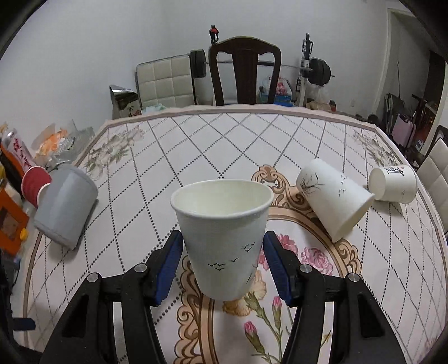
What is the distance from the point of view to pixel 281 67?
1608 mm

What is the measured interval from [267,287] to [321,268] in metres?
0.066

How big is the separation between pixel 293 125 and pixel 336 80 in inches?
90.42

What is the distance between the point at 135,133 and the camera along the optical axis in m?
0.355

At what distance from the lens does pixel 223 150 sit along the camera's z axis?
289 millimetres

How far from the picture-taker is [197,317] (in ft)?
0.434

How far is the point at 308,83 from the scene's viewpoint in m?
1.503

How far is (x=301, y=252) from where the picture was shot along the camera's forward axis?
170 millimetres

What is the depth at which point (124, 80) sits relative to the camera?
791 mm

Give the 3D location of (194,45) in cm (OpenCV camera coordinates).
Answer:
(-30.6, -162.2, 140.5)

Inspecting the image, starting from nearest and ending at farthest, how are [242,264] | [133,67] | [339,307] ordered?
[339,307], [242,264], [133,67]

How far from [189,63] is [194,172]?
101.3 cm

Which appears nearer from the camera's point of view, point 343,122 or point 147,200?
point 147,200

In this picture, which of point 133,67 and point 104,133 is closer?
point 104,133

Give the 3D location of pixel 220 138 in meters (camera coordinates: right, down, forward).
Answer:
(-0.002, -0.098, 0.314)

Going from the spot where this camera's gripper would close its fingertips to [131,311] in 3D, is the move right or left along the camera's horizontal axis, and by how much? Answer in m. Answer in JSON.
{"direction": "left", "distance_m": 0.033}

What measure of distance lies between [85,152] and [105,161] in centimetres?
11.9

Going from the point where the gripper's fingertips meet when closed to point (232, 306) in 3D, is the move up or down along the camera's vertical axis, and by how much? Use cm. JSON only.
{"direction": "down", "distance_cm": 7.6}

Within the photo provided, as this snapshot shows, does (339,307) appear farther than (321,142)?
No

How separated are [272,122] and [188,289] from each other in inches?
13.80

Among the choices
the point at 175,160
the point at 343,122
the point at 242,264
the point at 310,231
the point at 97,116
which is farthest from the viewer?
the point at 97,116

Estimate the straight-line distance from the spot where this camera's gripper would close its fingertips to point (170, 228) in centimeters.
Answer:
9.6

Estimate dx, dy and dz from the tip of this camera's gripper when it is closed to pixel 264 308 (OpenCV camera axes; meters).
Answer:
(0.040, 0.079, 0.007)

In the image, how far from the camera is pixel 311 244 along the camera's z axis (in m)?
0.176

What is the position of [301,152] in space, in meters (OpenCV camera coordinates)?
(0.142, -0.068, 0.282)

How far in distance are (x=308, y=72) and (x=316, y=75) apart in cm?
10.9

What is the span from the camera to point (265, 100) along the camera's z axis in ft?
5.357
